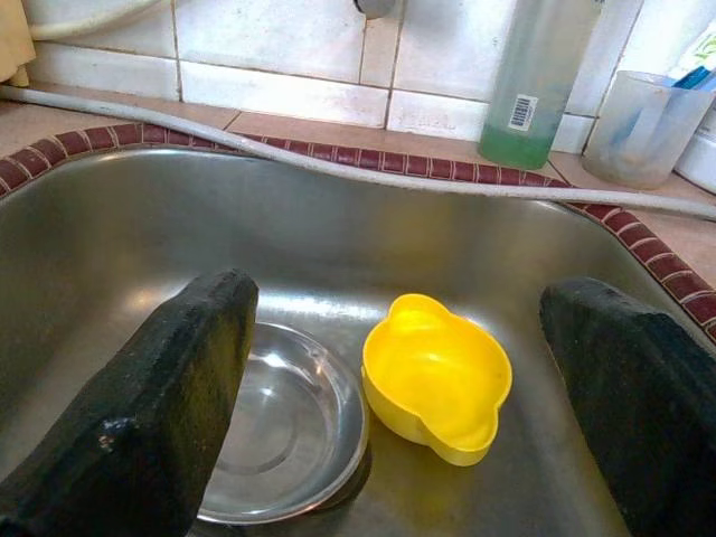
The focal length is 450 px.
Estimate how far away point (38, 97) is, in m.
0.35
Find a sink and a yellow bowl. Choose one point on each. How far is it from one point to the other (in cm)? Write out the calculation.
Sink: at (135, 224), depth ≈ 34.4 cm
Yellow bowl: at (436, 375), depth ≈ 34.4 cm
Gap in the image plane ≈ 26.1 cm
Depth gap = 34.4 − 34.4 = 0.0 cm
Distance = √(gap in the image plane² + depth gap²) = √(26.1² + 0.0²) = 26.1 cm
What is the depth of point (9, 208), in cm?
26.0
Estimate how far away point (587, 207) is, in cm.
34.4
